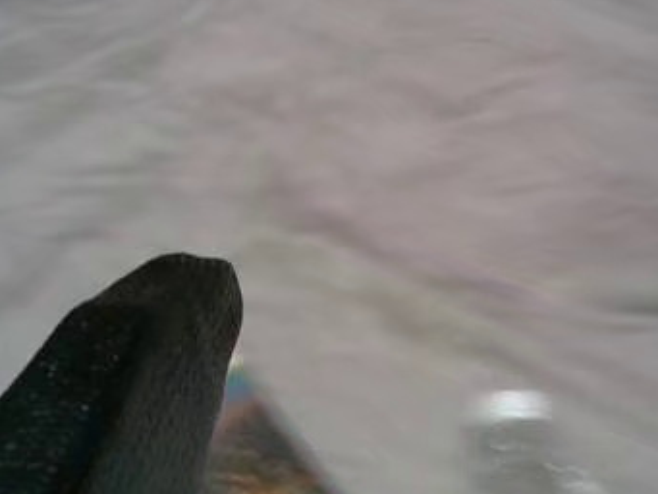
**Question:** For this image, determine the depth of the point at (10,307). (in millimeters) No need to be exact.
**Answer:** 415 mm

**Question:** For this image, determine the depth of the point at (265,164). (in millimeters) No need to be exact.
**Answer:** 470 mm

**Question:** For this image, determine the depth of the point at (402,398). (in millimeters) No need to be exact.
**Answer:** 361 mm

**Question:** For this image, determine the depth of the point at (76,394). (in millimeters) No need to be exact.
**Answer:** 68 mm

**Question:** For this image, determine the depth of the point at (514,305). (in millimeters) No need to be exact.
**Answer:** 392 mm

